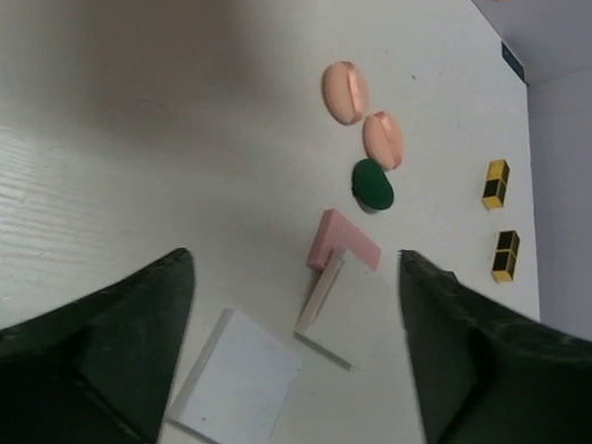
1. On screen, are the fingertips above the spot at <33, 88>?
no
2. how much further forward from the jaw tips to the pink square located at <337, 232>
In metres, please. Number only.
0.144
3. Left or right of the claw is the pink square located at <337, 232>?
right
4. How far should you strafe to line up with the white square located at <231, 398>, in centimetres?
4.5 left
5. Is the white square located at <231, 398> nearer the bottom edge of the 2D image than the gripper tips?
yes
